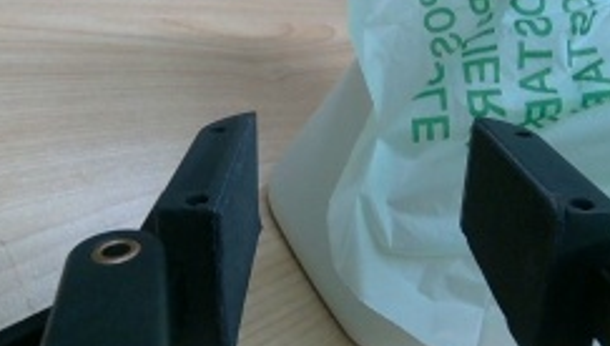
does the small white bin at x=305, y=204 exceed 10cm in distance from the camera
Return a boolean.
True
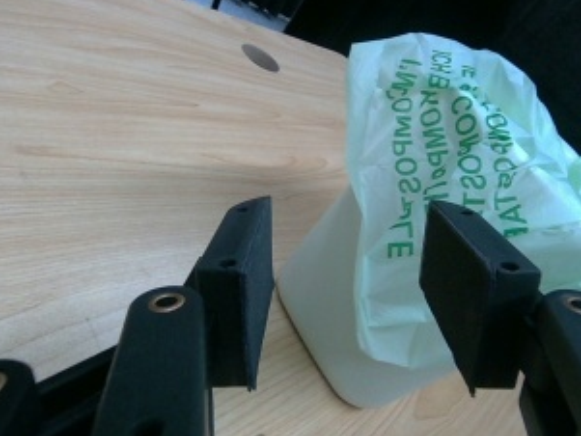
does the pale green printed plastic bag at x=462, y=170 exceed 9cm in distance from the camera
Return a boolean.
True
